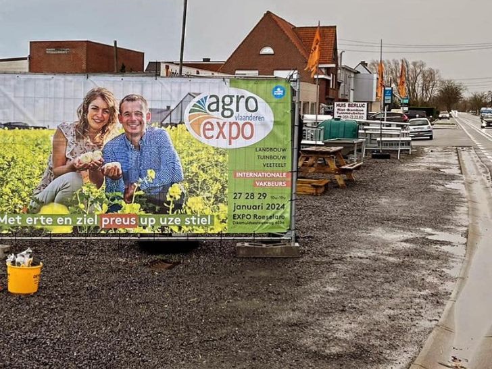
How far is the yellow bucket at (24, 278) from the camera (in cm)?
609.0
